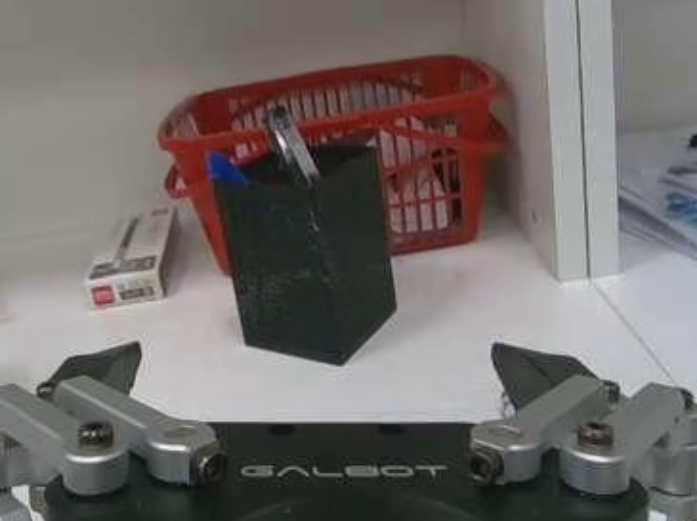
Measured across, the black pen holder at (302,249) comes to 94mm.
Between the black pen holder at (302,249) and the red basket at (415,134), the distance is 134mm.
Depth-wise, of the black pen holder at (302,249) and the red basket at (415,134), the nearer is the black pen holder.
